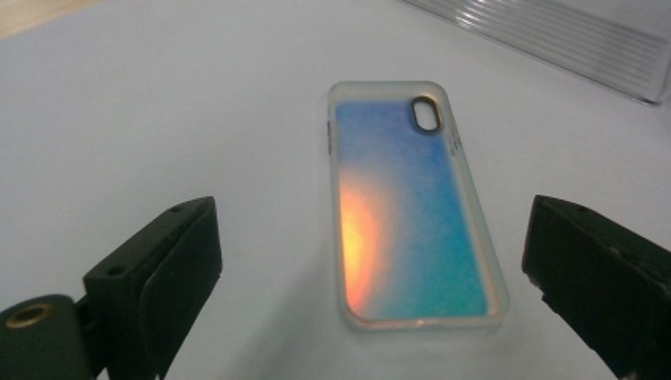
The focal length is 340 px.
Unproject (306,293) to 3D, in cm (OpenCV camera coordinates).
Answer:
(-1.2, 4.5, 14.9)

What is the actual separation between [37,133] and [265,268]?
15.1 cm

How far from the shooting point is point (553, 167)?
0.199 metres

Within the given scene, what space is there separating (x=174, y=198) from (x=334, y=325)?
0.099 m

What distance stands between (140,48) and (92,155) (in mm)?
94

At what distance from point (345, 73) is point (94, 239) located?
6.83 inches

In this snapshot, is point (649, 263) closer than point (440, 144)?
Yes

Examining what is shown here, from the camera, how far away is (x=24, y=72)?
21.1cm

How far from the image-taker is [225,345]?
13.5 cm

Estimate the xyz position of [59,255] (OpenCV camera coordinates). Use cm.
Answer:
(-12.2, 2.9, 15.1)

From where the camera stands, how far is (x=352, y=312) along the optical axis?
145mm

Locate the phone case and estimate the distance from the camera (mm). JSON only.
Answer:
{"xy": [412, 206], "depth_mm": 177}

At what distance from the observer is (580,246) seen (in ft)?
0.239

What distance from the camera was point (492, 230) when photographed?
0.567 ft

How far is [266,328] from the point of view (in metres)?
0.140

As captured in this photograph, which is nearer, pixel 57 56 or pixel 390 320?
pixel 390 320

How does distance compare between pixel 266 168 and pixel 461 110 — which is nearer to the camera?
pixel 266 168

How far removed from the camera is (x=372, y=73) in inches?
9.23
